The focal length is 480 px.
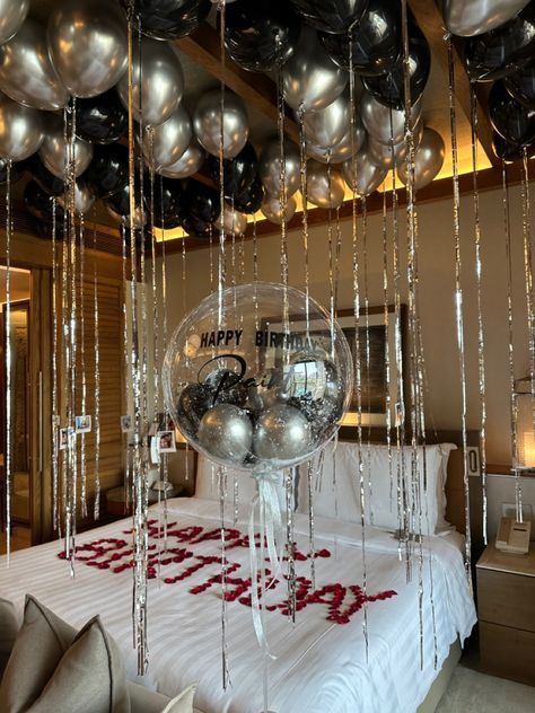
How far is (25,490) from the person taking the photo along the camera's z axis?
4449mm

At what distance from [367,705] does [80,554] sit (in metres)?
1.67

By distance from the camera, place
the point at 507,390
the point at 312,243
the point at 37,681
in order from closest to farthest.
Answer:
the point at 37,681, the point at 507,390, the point at 312,243

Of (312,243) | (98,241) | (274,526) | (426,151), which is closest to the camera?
(274,526)

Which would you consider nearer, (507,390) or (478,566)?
(478,566)

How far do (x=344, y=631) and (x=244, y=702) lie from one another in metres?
0.48

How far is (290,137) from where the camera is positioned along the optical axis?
7.22 ft

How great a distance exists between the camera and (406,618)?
180 cm

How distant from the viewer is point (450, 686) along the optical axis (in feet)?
7.47

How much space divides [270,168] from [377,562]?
191 cm

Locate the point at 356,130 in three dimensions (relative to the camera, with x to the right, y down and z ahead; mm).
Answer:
(357, -911, 1938)

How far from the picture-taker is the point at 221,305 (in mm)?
1336

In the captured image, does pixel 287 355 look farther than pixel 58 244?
No

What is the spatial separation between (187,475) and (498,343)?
2471 mm

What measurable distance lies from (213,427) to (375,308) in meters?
2.28

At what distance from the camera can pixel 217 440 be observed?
1.12 m

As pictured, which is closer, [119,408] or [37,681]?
[37,681]

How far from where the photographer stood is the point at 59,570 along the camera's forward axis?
2297 millimetres

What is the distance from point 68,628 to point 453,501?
87.5 inches

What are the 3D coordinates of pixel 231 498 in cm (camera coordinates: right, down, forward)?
(-24, 94, 321)

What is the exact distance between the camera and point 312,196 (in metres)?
2.46

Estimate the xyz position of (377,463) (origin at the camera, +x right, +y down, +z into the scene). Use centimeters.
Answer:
(64, 62, 281)

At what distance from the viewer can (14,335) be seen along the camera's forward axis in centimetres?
447
